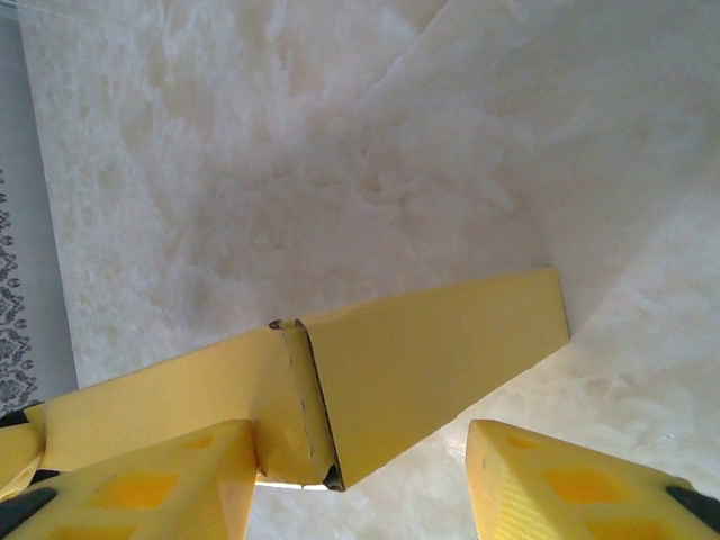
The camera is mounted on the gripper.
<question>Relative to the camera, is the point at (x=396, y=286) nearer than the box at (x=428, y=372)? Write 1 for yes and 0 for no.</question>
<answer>0</answer>
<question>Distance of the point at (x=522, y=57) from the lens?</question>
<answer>6.8 inches</answer>
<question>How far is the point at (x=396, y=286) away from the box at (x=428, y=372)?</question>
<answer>4.9 inches</answer>
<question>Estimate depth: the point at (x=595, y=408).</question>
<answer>6.8 inches</answer>
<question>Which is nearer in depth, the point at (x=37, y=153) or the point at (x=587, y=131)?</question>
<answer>the point at (x=587, y=131)</answer>
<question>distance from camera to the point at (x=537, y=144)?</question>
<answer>6.9 inches</answer>
